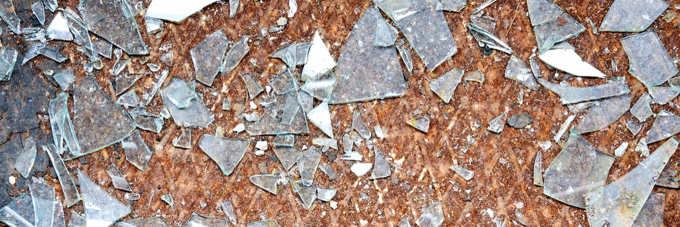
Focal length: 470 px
**how far is the large glass fragment at (587, 91) from the triangular glass shard at (367, 65) in real life
(in cm)**
~25.8 cm

**How much distance separates the camera from the triangular glass shard at (367, 65)? (in cm)**
It's 56.6 cm away.

**In this picture, how far from the camera is the large glass fragment at (587, 91)? (in cm)**
Roughly 55.5 cm.

